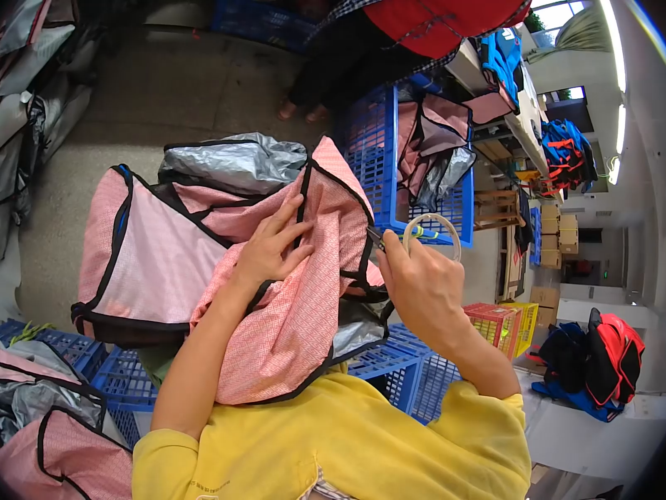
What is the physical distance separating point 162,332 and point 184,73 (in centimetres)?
120.0

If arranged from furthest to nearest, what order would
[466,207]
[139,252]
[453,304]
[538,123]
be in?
[538,123] > [466,207] > [139,252] > [453,304]

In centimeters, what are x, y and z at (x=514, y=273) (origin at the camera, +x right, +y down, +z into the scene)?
(206.3, 27.1, 234.5)

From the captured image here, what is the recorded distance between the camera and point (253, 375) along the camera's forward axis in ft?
0.93

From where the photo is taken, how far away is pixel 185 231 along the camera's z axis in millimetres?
399

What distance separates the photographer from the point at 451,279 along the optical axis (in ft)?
0.83

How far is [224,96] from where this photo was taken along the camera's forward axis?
0.97 m

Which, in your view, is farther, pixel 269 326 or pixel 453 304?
pixel 269 326

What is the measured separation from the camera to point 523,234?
2435mm

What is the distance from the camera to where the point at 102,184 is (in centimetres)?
28.4

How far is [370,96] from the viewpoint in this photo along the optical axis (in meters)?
1.02

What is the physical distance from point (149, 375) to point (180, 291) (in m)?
0.19

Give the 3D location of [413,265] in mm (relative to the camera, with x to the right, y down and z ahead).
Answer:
(84, 16, 257)

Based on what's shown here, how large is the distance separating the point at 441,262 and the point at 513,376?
0.752ft

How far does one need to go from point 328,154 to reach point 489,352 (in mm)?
403

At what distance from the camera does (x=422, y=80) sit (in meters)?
1.02

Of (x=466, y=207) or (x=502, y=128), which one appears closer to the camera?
(x=466, y=207)

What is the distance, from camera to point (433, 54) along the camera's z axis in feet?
1.98

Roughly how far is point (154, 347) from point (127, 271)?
0.500 feet

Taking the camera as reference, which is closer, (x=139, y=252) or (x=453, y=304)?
(x=453, y=304)

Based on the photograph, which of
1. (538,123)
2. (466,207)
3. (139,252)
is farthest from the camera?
(538,123)

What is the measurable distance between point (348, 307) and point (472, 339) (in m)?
0.24

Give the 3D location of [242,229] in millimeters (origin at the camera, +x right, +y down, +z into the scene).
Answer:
(-161, -36, 433)
